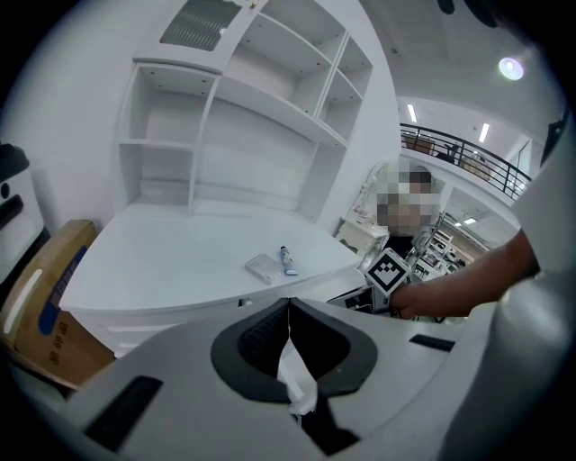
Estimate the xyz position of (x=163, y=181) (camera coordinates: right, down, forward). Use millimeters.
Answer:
(-586, -240, 495)

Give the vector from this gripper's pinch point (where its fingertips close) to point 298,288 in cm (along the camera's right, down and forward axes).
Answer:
(3.8, 17.2, 40.4)

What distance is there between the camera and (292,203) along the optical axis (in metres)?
0.98

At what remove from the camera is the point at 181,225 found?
38.9 cm

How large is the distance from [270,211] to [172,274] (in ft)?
2.07

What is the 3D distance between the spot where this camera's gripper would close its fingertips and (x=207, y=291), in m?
0.22

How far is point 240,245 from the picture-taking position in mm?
415

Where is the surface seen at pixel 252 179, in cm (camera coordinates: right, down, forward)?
(-19.9, -30.3, 75.0)

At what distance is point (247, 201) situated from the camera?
0.79m

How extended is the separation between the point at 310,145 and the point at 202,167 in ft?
2.23

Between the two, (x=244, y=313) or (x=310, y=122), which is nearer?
(x=244, y=313)

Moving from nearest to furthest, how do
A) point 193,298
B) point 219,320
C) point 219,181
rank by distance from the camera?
point 219,320 → point 193,298 → point 219,181

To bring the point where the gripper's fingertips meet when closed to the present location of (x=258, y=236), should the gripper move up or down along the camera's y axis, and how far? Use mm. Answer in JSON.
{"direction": "up", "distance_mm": 36}

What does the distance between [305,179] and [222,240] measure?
0.76 metres

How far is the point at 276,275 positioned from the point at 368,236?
130.9 cm

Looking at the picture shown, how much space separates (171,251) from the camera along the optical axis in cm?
28.5

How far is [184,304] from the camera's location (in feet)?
0.64

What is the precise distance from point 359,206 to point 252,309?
176.3cm

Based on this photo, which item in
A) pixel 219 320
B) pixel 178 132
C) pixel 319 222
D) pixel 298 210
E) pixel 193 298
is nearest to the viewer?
pixel 219 320

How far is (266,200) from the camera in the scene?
0.86m

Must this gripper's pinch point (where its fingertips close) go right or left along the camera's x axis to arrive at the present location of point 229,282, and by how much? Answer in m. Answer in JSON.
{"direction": "left", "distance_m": 0.134}

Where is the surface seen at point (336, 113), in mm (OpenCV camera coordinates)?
(321, -767, 693)

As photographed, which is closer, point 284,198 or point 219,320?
point 219,320

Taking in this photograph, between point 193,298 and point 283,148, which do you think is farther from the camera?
point 283,148

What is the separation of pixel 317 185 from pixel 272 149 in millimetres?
366

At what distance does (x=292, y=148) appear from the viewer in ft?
2.52

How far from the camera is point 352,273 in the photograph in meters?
0.64
